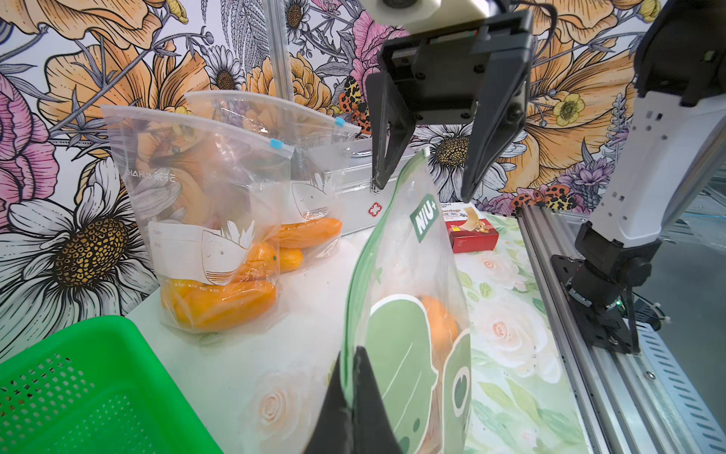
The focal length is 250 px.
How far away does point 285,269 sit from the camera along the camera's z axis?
0.51 metres

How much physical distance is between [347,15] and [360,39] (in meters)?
0.06

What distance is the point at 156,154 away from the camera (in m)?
0.33

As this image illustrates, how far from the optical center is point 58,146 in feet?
1.11

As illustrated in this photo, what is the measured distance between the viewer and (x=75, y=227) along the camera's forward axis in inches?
14.51

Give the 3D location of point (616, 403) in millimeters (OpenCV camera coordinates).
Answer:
(352, 232, 343)

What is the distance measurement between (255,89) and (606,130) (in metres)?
0.87

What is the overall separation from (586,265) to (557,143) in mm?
341

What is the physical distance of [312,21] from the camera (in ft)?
2.20

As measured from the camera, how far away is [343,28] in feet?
2.15

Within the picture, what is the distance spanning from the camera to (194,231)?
345 mm

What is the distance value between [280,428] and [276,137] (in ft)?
1.28

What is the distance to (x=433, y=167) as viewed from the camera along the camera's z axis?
2.513ft

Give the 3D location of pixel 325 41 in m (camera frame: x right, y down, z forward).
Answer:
(-0.079, -0.448, 0.684)

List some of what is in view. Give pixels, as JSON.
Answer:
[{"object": "orange mango", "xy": [439, 319]}]

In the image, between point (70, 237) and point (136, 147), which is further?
point (70, 237)

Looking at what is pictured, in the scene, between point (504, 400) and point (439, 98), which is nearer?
point (439, 98)

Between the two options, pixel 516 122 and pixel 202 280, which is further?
pixel 202 280
